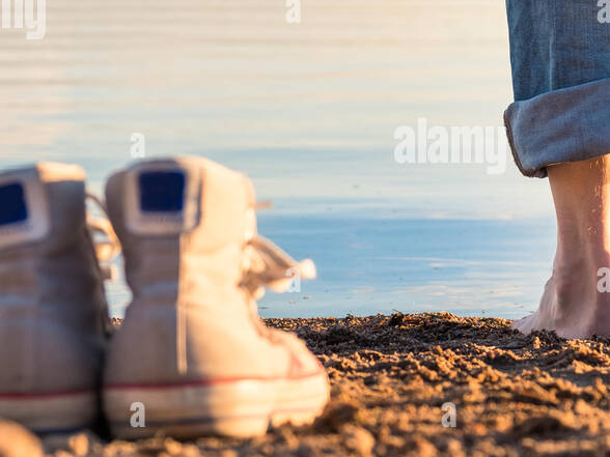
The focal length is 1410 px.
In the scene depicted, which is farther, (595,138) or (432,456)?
(595,138)

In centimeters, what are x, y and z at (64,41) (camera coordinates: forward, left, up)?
(769, 128, 100)

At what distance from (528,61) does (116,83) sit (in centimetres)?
388

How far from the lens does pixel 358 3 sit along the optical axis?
10.5 metres

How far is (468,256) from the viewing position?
10.2ft

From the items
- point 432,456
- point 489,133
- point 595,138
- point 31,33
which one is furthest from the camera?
point 31,33

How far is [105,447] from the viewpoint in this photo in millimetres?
1401

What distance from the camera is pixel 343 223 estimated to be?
11.1 ft

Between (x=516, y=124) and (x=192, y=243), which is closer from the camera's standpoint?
(x=192, y=243)

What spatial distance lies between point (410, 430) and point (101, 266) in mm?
396

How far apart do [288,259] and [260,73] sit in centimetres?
471

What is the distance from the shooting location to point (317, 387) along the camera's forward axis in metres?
1.55

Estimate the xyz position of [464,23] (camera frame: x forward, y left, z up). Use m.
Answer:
(8.63, -0.98, 1.27)

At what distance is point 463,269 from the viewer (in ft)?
9.82

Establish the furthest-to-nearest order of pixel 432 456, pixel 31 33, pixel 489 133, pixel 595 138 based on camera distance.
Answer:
1. pixel 31 33
2. pixel 489 133
3. pixel 595 138
4. pixel 432 456

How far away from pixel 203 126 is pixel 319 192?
43.3 inches

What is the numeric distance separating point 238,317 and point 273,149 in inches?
110

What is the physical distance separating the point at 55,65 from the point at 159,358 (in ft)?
17.4

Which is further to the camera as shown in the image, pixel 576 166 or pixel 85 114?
pixel 85 114

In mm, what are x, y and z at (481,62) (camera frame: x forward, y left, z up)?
(6530, -826, 778)

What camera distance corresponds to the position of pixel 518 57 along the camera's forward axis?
6.98 ft

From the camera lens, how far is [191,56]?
6.92m

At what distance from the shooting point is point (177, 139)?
174 inches
